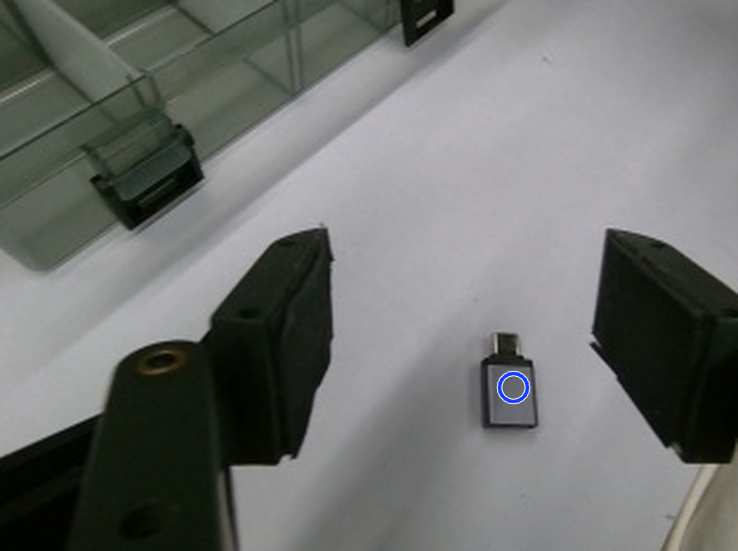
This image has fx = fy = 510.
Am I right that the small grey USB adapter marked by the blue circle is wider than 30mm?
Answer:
No.
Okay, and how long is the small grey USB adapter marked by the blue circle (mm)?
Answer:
~26mm.
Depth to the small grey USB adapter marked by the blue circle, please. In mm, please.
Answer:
~140mm.
